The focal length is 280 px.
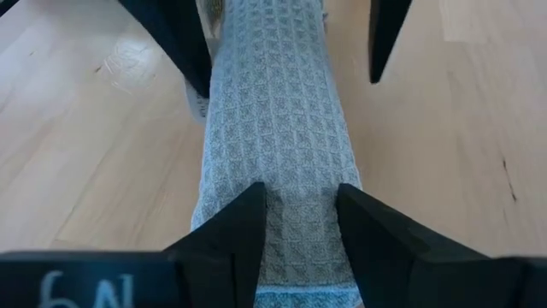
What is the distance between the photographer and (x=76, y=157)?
0.163 metres

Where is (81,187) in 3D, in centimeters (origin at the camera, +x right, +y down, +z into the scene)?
(-10.5, 1.9, 15.2)

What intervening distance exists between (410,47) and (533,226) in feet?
0.394

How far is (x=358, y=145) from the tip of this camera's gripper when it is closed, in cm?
5.7

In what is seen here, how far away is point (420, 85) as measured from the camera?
16.3 centimetres

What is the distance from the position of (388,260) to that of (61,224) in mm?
156

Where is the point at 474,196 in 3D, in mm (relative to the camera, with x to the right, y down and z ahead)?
(94, 20, 127)

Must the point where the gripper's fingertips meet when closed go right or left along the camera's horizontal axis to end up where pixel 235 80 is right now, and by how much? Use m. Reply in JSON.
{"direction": "left", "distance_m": 0.026}

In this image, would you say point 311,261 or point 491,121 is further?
point 491,121

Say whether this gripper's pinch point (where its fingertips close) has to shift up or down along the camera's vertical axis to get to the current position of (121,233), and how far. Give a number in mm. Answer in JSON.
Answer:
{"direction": "down", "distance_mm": 21}

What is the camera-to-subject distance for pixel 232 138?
0.361 feet

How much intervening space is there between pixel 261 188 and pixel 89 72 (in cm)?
18.1

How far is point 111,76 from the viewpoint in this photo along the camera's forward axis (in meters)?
0.197

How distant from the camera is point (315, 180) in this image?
0.102 m

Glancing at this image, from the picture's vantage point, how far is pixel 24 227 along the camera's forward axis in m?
0.144

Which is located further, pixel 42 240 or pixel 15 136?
pixel 15 136

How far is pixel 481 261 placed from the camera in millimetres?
44

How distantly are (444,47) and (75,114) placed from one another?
0.244 meters

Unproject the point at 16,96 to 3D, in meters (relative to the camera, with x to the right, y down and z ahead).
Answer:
(-0.183, -0.041, 0.198)

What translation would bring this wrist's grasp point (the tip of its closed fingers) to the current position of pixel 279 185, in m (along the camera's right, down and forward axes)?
(-0.008, -0.007, -0.008)

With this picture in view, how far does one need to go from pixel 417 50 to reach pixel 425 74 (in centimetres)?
2.1

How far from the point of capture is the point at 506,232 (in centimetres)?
11.8

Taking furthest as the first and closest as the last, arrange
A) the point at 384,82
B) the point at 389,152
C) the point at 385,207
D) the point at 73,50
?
the point at 73,50 → the point at 384,82 → the point at 389,152 → the point at 385,207

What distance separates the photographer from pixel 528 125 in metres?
0.143

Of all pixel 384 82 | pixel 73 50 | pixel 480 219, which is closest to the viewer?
pixel 480 219

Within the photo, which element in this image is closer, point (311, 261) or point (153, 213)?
point (311, 261)
